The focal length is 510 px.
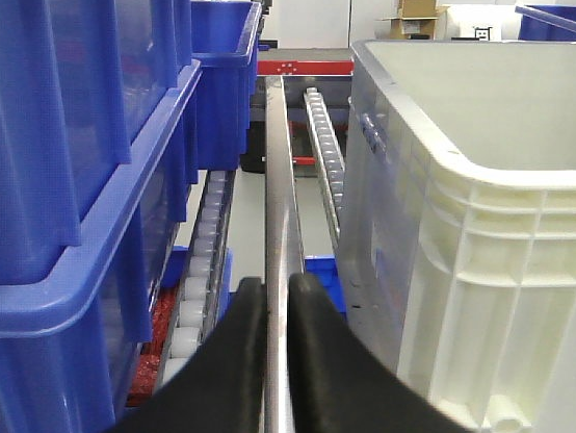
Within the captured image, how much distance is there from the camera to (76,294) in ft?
0.744

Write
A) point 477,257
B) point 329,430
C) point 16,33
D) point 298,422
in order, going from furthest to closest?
point 477,257, point 16,33, point 298,422, point 329,430

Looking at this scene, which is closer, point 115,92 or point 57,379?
point 57,379

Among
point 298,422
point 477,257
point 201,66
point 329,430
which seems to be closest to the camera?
point 329,430

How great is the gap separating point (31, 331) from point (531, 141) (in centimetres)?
43.0

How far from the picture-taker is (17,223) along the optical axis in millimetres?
214

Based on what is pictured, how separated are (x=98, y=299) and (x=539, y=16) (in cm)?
102.7

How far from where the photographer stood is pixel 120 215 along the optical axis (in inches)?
11.12

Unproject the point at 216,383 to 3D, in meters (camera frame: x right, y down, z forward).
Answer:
(-0.010, 0.024, 0.075)

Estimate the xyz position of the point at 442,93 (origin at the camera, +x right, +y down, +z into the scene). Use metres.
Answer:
(0.133, -0.107, 0.440)

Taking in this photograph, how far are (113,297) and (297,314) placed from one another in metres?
0.268

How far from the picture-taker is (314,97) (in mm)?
1079

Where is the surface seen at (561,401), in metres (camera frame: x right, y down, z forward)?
(0.137, 0.092, 0.268)

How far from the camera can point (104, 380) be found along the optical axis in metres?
0.292

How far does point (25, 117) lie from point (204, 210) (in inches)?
17.23

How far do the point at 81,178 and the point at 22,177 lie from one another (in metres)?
0.067

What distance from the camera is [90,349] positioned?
27.5 cm

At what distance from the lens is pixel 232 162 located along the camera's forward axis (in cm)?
71.7

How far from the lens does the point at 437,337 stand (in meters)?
0.253

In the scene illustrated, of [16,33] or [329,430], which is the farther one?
[16,33]

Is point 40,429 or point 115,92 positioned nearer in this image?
point 40,429

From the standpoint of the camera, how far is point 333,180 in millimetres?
721

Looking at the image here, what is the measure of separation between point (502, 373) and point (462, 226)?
0.090 m
